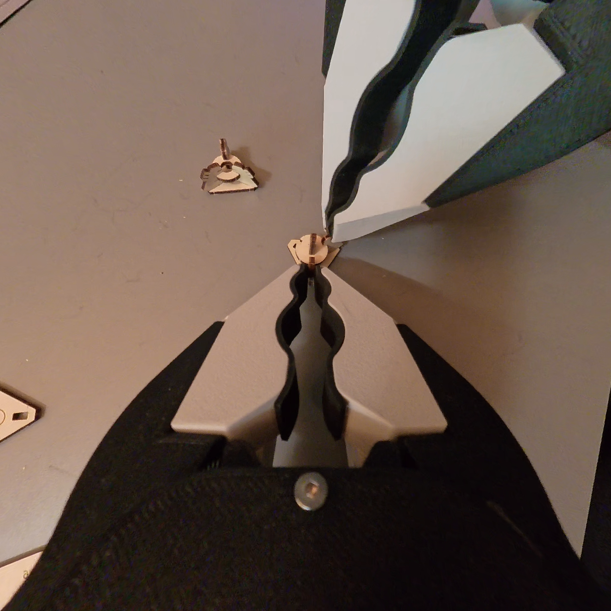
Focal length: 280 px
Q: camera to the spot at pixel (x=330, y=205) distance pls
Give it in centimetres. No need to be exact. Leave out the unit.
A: 12
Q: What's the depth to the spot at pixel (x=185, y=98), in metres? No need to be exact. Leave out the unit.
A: 0.19
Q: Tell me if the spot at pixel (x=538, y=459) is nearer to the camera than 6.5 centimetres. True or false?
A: false
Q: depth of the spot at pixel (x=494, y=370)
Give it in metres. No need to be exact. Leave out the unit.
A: 0.15
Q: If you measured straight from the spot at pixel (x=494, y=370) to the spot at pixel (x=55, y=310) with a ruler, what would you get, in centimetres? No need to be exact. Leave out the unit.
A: 23
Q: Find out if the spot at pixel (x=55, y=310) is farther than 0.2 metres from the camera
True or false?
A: false
